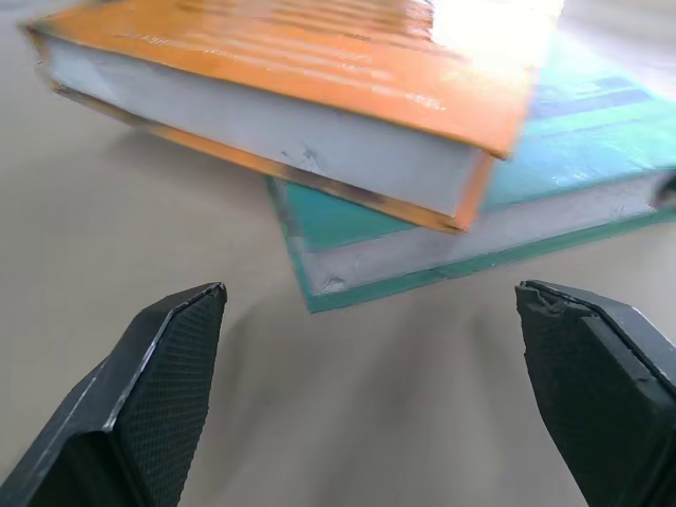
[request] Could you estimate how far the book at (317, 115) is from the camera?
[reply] The camera sees the book at (317, 115) at a depth of 11.6 cm.
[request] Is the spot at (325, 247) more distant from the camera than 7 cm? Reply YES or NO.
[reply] YES.
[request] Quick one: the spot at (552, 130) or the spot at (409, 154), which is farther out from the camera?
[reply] Between the spot at (409, 154) and the spot at (552, 130), the more distant from the lens is the spot at (552, 130).
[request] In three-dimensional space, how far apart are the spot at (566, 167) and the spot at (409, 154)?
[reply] The spot at (409, 154) lies at a distance from the spot at (566, 167) of about 6.2 cm.
